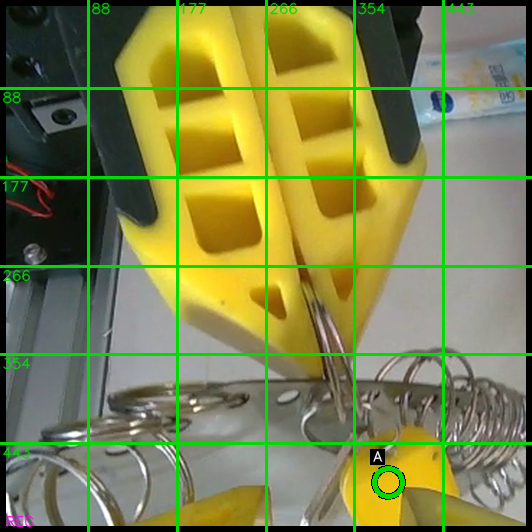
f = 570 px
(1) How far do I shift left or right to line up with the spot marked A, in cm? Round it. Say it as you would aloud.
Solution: One centimetre right.
